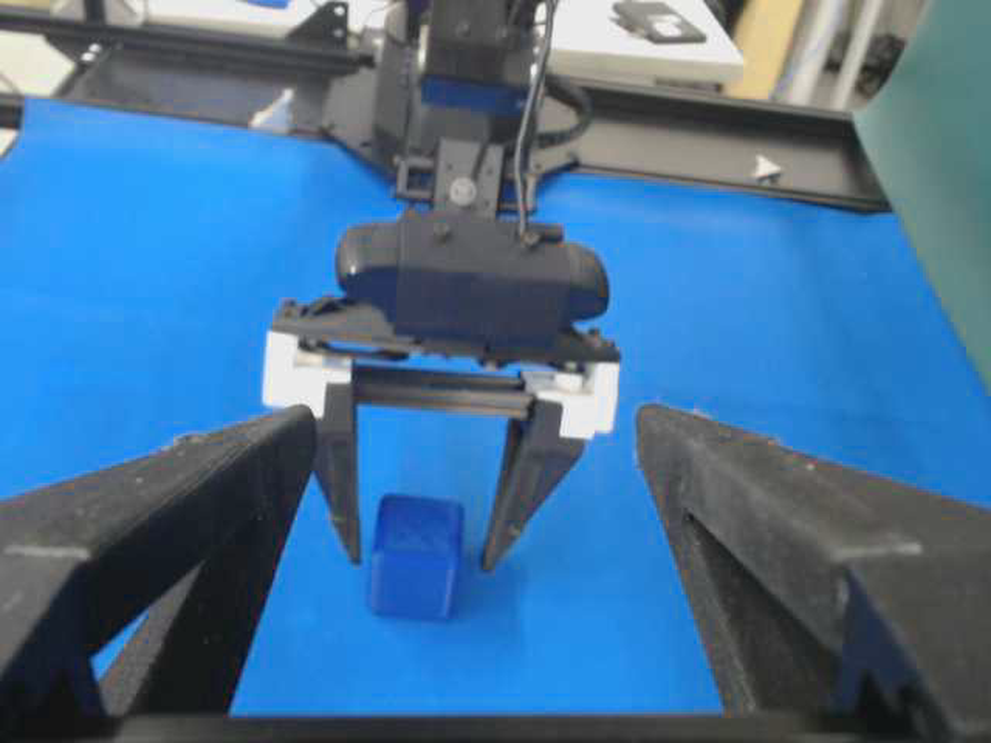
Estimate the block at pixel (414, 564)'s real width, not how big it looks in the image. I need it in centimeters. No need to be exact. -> 4 centimeters
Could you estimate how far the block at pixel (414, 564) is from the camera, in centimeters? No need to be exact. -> 43 centimeters
